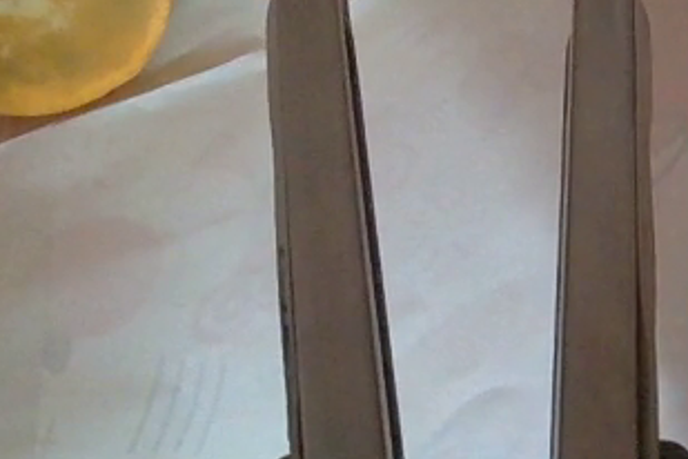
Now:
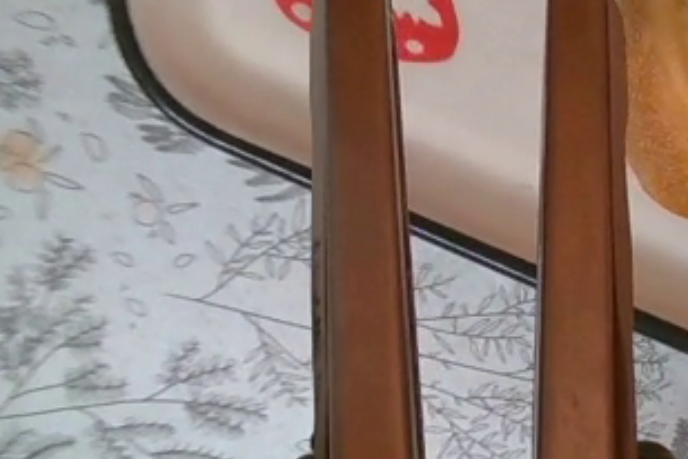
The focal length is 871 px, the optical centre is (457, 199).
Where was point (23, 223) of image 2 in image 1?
out of view
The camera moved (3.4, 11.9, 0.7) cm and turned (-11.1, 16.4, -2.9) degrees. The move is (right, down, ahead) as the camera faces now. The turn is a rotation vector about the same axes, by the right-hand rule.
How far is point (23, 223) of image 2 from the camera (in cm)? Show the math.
In image 1: out of view, so can't triangulate
Depth ≈ 25.5 cm
